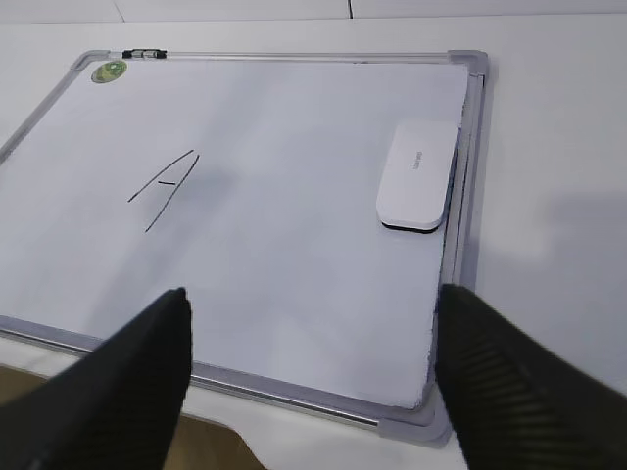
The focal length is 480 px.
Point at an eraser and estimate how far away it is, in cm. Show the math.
Location: (419, 173)
Opposite edges: (384, 169), (450, 180)
Size in the image = sqrt((450 - 384)**2 + (180 - 169)**2) = 67 px
Real size ~ 6.3 cm
Distance from the camera = focal length * real size / size in the image = 480 * 6.3 / 67 = 45.1 cm
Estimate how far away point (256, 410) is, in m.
0.374
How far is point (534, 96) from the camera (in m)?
0.525
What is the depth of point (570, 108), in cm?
50.6
